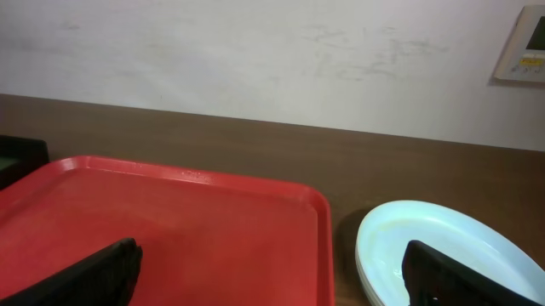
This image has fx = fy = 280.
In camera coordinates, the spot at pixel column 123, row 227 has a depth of 12.8 inches.
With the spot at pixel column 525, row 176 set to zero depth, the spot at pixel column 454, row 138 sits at 4.5 inches.
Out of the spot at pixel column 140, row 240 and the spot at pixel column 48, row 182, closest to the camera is the spot at pixel column 140, row 240.
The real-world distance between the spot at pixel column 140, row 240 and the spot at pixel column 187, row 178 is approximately 4.7 inches.
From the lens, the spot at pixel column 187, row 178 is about 16.2 inches away.
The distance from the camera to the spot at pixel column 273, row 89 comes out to 23.7 inches.
